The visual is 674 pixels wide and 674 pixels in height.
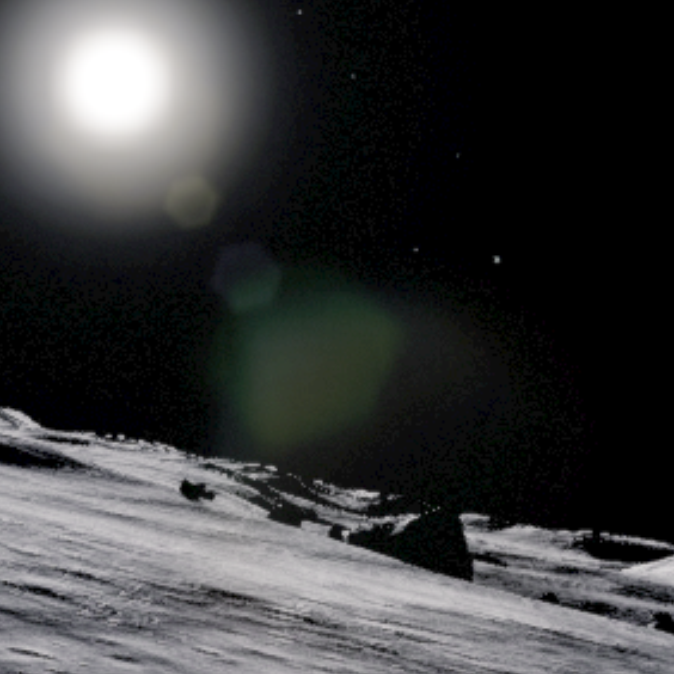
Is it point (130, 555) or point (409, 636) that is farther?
point (130, 555)

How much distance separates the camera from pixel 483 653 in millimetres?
26215

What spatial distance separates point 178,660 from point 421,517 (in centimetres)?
6308

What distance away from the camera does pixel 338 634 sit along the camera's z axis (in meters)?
22.7

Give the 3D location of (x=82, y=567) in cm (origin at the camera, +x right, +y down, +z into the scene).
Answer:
(-773, 678, 2280)

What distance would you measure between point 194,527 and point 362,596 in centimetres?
1841

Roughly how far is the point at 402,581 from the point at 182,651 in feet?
103

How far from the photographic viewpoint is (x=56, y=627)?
1490 cm

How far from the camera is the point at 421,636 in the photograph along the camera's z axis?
26.4 m

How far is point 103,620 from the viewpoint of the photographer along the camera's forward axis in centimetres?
1673

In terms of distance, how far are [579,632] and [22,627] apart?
108ft

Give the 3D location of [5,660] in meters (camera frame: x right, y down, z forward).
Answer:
(-5.20, 4.96, 11.86)

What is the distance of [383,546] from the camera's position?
75.5m

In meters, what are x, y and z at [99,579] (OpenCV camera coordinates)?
(-6.80, 6.69, 21.52)

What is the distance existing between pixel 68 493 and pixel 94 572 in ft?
103

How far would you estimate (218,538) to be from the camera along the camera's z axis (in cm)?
4451

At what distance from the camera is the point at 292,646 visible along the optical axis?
19.3 metres

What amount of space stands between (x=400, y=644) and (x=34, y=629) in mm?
12393

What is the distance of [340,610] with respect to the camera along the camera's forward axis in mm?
27694
